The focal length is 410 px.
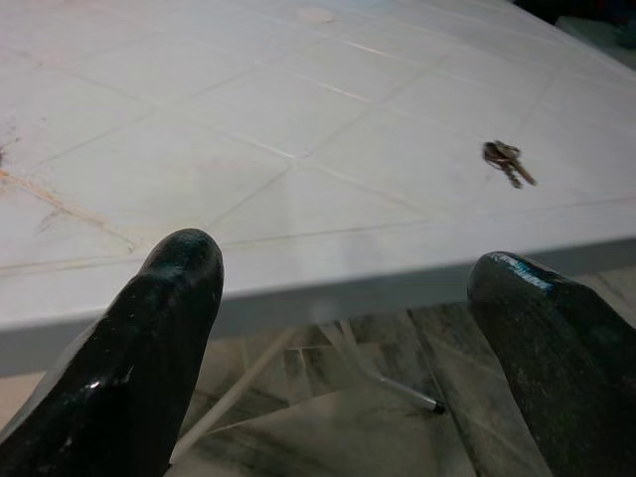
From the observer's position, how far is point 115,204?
0.754 ft

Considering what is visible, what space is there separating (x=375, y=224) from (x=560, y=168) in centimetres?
17.9

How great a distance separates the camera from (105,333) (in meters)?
0.062

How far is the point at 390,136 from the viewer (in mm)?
318

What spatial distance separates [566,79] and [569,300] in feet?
1.640

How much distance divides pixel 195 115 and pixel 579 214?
0.286 m

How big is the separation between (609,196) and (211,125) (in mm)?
301

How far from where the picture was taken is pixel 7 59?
1.060 feet

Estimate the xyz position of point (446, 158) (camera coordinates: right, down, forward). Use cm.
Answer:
(9.5, -6.2, 30.7)

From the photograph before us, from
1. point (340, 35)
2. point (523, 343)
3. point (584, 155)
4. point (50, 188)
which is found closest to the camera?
point (523, 343)

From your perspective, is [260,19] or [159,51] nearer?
[159,51]

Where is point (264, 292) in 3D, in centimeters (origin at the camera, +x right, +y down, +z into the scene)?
(-2.9, 2.7, 20.3)

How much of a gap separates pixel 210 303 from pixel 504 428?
1005 millimetres

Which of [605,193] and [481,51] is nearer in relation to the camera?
[605,193]

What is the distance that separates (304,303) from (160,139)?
0.522 ft

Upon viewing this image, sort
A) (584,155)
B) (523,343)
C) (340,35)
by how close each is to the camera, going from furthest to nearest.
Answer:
1. (340,35)
2. (584,155)
3. (523,343)

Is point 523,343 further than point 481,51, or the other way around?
point 481,51

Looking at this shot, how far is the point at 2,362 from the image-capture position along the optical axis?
17.8 cm

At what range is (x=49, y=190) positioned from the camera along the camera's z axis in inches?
9.07

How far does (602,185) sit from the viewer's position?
30.9 centimetres

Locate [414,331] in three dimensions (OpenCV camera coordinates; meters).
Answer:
(0.234, 0.232, 1.020)

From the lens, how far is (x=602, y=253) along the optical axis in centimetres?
26.8

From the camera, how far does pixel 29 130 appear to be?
26.4 centimetres
